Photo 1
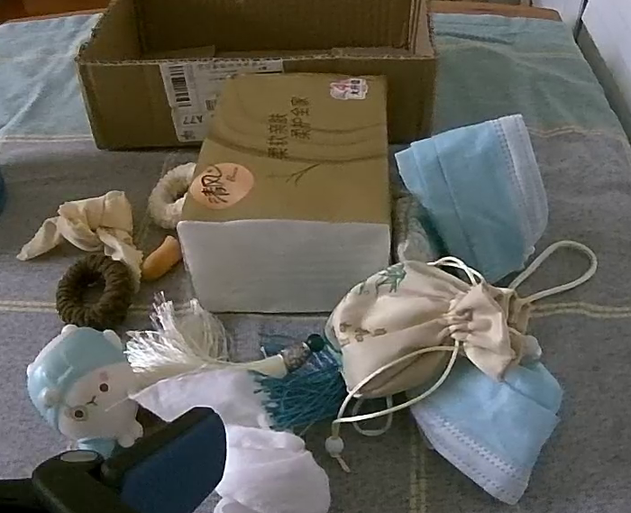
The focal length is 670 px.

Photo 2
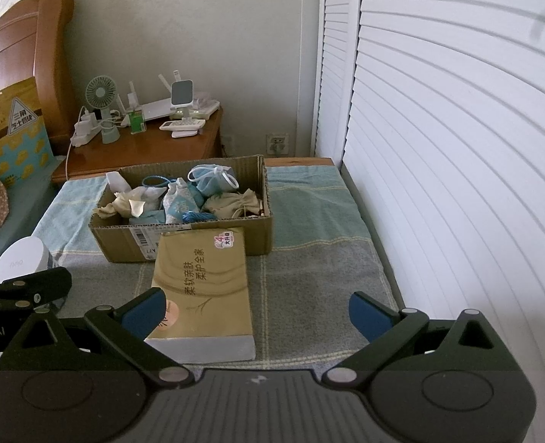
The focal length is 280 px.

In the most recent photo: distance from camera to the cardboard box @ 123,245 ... 12.4 in
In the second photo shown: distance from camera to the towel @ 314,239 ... 14.7 in
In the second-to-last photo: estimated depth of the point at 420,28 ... 17.1 in
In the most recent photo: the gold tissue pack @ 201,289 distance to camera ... 9.7 in
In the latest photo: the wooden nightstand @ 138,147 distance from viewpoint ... 28.0 in
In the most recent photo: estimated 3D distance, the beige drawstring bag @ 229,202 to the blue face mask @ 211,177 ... 1.7 in
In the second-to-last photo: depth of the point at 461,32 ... 21.0 in
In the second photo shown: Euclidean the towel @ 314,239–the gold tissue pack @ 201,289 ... 7.0 in
